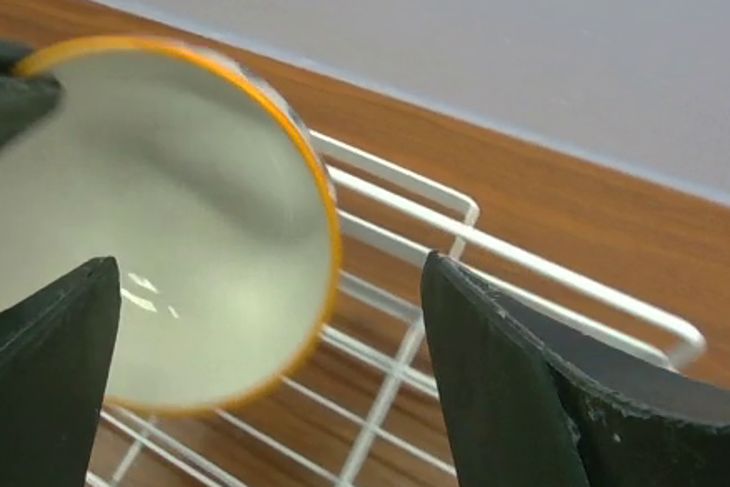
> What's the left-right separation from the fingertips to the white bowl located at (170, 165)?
Left: 3.0 cm.
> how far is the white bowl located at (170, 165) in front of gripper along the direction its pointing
About 5.2 cm.
